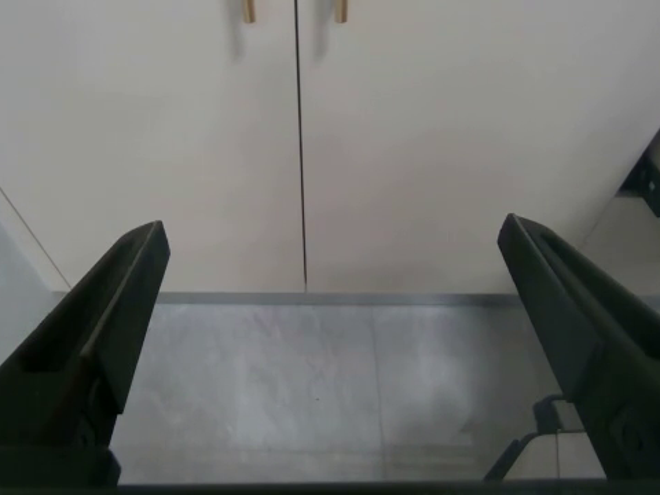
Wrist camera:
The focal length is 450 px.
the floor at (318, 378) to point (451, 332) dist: 25.5 centimetres
